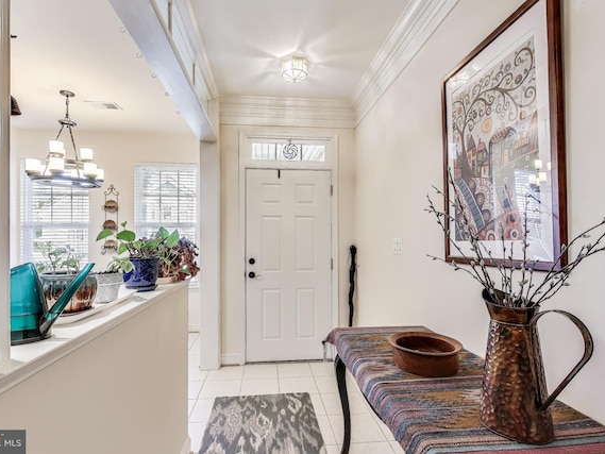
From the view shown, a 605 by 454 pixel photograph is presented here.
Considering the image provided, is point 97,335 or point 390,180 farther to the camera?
point 390,180

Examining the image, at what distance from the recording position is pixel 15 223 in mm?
3959

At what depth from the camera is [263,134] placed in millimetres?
3171

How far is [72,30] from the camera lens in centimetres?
209

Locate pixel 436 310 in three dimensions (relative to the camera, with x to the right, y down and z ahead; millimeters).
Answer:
(741, 467, 1715)

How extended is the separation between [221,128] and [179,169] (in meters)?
1.57

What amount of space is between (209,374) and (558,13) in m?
3.33

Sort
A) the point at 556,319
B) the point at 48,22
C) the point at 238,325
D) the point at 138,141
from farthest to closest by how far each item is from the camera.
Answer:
the point at 138,141 → the point at 238,325 → the point at 48,22 → the point at 556,319

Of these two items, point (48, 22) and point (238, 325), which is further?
point (238, 325)

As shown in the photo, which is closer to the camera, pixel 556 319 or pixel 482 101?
pixel 556 319

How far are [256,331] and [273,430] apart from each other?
1.17m

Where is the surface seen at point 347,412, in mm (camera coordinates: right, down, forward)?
(260, 1093, 1802)

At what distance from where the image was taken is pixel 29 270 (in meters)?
0.71

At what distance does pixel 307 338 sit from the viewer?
3242mm

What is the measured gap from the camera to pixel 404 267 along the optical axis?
212cm

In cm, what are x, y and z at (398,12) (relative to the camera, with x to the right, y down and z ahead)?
(60, -136, 194)

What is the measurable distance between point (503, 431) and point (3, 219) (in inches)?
49.1

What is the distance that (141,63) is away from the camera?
8.36 ft

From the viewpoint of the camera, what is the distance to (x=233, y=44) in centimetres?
223

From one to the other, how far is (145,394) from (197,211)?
3439mm

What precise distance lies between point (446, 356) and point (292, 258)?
2.17 metres

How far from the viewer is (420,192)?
190cm

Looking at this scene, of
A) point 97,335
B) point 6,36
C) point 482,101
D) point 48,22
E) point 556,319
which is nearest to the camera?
point 6,36
